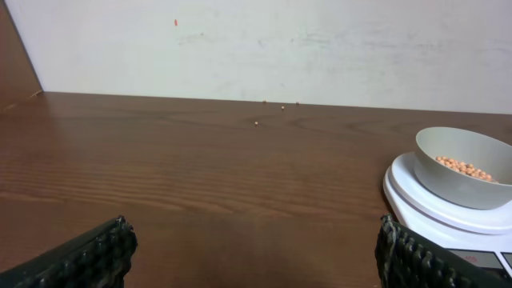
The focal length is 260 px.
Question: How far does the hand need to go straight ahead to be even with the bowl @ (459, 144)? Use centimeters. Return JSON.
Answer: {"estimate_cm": 23.6}

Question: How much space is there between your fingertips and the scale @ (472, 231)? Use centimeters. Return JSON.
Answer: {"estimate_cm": 29.3}

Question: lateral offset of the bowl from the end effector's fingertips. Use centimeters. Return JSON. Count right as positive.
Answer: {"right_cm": 26.7}

